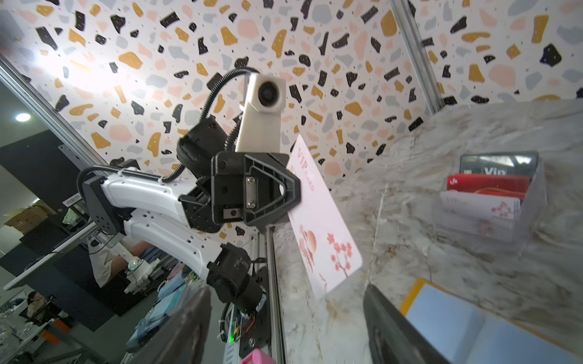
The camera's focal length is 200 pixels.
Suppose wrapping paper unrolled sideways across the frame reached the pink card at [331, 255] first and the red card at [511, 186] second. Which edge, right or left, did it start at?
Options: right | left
left
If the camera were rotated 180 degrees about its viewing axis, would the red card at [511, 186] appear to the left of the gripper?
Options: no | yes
yes
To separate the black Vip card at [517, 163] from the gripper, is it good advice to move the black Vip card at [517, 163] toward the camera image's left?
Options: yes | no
no
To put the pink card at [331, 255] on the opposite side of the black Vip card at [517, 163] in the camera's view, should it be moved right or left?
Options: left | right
right
